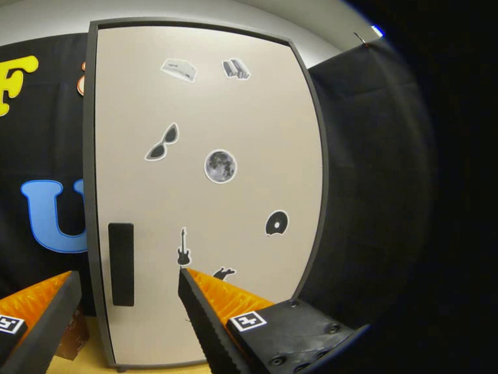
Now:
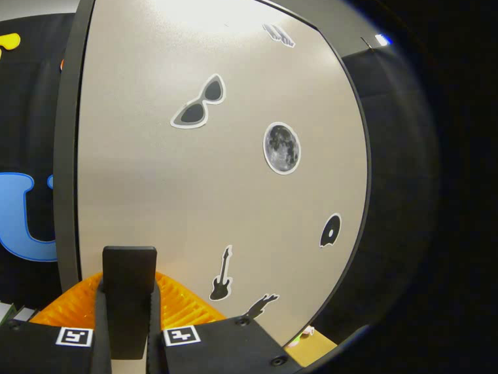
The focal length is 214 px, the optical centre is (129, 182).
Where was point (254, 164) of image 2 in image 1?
[199, 179]
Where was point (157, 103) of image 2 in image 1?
[135, 146]
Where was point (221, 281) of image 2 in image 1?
[183, 251]
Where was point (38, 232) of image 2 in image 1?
[68, 228]
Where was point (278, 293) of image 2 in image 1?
[234, 267]
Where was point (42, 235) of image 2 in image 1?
[72, 230]
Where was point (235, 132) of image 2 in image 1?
[185, 164]
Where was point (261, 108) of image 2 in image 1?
[205, 141]
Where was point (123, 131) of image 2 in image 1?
[118, 168]
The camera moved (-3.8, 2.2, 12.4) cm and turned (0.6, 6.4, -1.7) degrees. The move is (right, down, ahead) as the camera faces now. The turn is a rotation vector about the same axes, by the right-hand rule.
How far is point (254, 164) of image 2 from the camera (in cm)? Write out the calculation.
Same point in image 1: (199, 179)
Lens distortion: too large to triangulate
Estimated depth ≈ 14.3 cm
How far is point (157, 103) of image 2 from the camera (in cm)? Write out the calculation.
Same point in image 1: (135, 146)
Lens distortion: too large to triangulate
Estimated depth ≈ 13.8 cm
